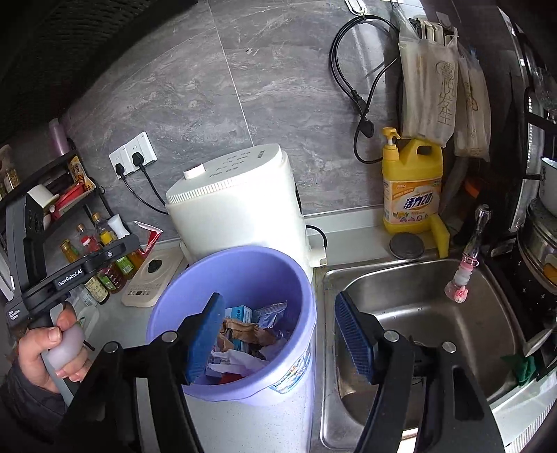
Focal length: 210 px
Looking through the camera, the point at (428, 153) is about 34.0 cm away.
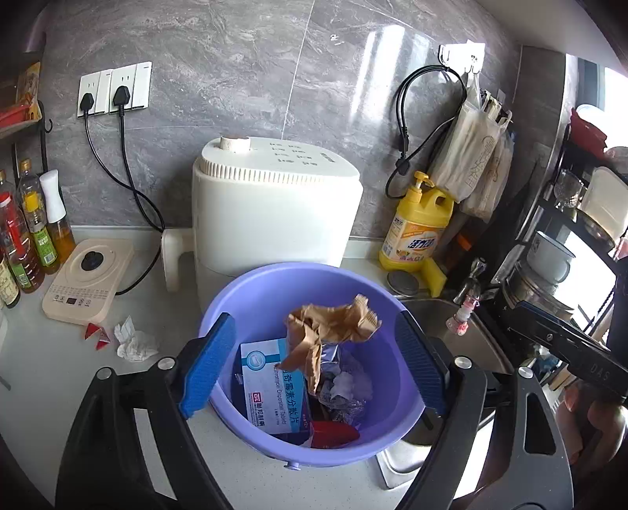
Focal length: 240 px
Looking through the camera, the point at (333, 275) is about 25.8 cm away.
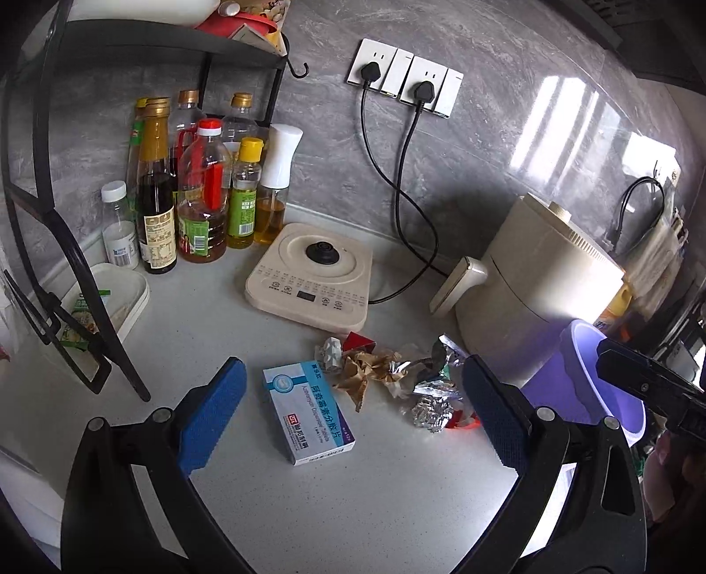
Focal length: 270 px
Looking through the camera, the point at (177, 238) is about 36.3 cm away.
